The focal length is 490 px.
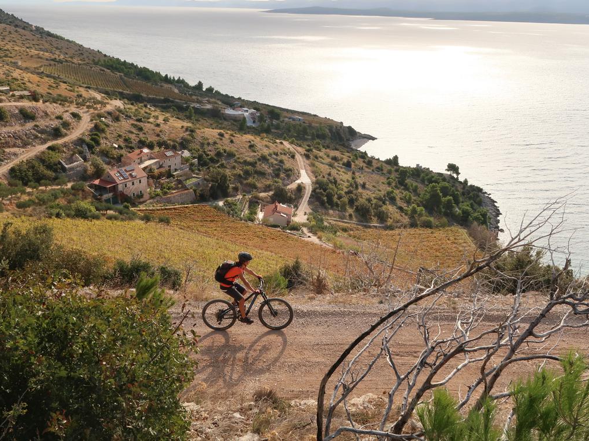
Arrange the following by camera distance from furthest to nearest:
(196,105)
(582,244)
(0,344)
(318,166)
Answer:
(196,105)
(318,166)
(582,244)
(0,344)

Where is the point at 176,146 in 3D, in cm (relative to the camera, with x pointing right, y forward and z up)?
(-1019, 4190, 640)

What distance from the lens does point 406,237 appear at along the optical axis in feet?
103

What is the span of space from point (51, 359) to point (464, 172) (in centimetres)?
5125

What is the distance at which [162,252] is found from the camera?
59.7ft

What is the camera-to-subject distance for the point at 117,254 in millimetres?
16585

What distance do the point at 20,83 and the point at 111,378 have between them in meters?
46.5

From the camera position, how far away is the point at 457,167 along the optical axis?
50.4 m

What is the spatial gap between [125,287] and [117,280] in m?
0.35

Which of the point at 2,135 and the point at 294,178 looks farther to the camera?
the point at 294,178

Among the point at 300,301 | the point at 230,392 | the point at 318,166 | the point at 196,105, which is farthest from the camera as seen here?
the point at 196,105

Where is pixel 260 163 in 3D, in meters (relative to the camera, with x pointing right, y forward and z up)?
(-3.08, 44.29, 5.22)

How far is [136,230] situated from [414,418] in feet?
63.0

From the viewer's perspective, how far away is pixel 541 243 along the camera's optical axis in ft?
77.8

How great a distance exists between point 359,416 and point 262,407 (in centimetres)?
115

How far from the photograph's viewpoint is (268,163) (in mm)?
45141

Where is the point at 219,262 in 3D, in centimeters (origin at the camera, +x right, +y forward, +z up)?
(-269, 1739, -149)

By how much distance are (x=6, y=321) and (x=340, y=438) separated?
3.46 metres

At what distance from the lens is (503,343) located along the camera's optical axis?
150 inches

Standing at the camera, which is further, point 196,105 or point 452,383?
point 196,105

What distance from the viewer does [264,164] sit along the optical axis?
44.6m

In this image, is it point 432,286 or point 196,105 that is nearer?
point 432,286

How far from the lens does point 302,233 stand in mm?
29754
